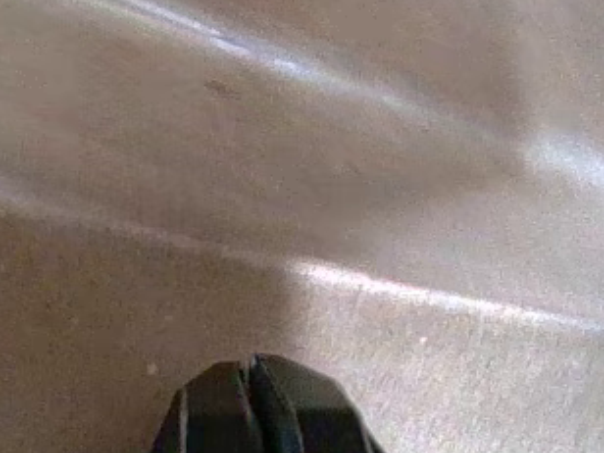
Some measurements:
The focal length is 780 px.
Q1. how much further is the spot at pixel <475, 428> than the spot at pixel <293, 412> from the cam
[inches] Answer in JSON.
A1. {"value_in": 1.5}

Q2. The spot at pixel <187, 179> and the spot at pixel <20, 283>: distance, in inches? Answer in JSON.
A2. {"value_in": 0.9}

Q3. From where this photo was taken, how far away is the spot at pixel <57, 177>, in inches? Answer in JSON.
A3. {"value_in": 3.8}

